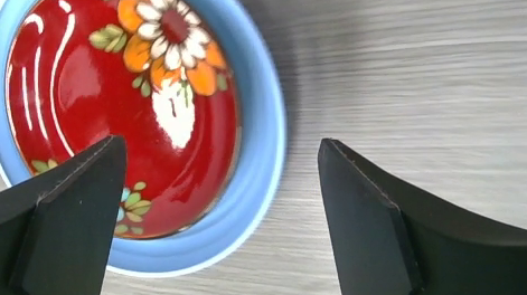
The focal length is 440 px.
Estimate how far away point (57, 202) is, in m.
0.092
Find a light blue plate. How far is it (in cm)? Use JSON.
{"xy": [187, 251], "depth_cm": 25.7}
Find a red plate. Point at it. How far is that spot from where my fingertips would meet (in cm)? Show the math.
Where the fingertips would meet: pixel (219, 147), depth: about 14.9 cm
Red plate: pixel (112, 56), depth: about 25.4 cm
Ahead = object depth - fingertip depth = 25.4 - 14.9 = 10.5 cm
Right of the fingertips: about -6.4 cm
Down from the fingertips: about -4.0 cm
Distance = sqrt(ahead^2 + right^2 + down^2) = sqrt(10.5^2 + (-6.4)^2 + (-4.0)^2) = 12.9 cm
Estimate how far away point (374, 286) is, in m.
0.096
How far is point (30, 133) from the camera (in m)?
0.277
